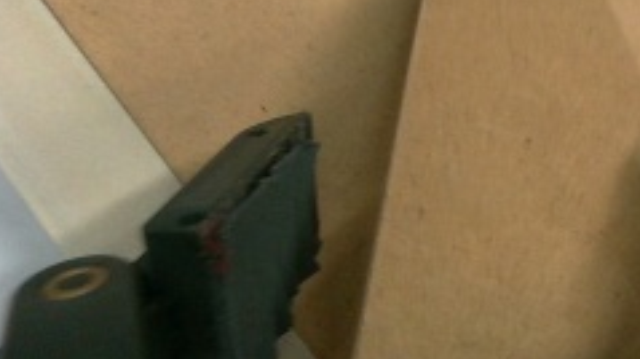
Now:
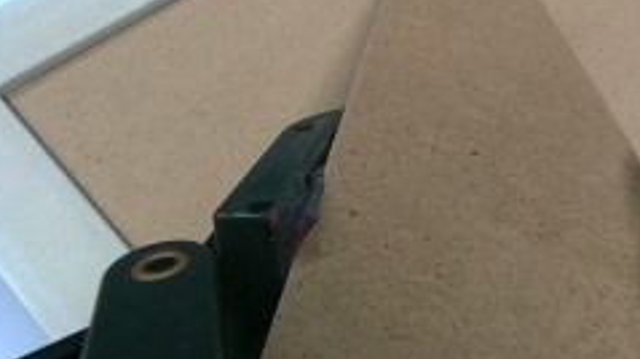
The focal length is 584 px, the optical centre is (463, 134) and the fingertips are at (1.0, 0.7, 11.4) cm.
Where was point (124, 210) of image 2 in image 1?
[122, 72]
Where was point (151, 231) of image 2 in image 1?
[153, 101]
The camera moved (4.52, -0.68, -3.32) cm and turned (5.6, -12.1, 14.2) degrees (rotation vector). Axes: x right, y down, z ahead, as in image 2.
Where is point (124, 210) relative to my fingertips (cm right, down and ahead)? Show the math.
In image 1: (122, 72)
Lens distortion: small
Corrected for the turn = (122, 72) rotated by (-5.6, 12.1, -14.2) degrees = (273, 195)
Shift in x = 273 - 124 = 149 px
Pixels from centre = 273 - 463 = -190 px
Depth = (focal length · move right - pixels from centre · move ahead) / shift = (584 · 4.52 - (-190) · (-3.32)) / 149 = (2639.68 - 630.8) / 149 = 2008.88 / 149 = 13.5 cm
Right of the camera = (x - centre x) · depth / focal length = (124 - 463) · 13.5 / 584 = -7.8 cm
Down from the camera = (y - centre y) · depth / focal length = (210 - 134) · 13.5 / 584 = 1.8 cm
Offset = (right, down, depth) - fingertips = (-7.8, 1.8, 13.5) - (1.0, 0.7, 11.4) = (-8.8, 1.1, 2.1) cm
Would closing now pinch that exact spot? no
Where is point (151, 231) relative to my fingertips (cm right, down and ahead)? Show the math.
In image 1: (153, 101)
Lens distortion: small
Corrected for the turn = (153, 101) rotated by (-5.6, 12.1, -14.2) degrees = (303, 215)
Shift in x = 303 - 151 = 152 px
Pixels from centre = 303 - 463 = -160 px
Depth = (focal length · move right - pixels from centre · move ahead) / shift = (584 · 4.52 - (-160) · (-3.32)) / 152 = (2639.68 - 531.2) / 152 = 2108.48 / 152 = 13.9 cm
Right of the camera = (x - centre x) · depth / focal length = (151 - 463) · 13.9 / 584 = -7.4 cm
Down from the camera = (y - centre y) · depth / focal length = (231 - 134) · 13.9 / 584 = 2.3 cm
Offset = (right, down, depth) - fingertips = (-7.4, 2.3, 13.9) - (1.0, 0.7, 11.4) = (-8.4, 1.6, 2.5) cm
Would closing now pinch that exact spot? no
